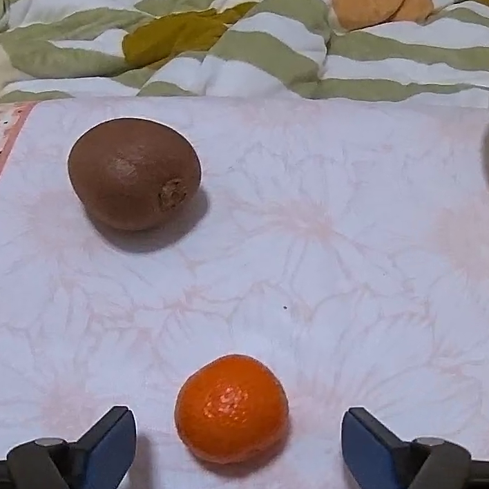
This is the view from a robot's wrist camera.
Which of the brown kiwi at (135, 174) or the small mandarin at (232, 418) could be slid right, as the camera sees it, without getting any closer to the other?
the small mandarin

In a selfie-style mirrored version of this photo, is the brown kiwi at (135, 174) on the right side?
yes

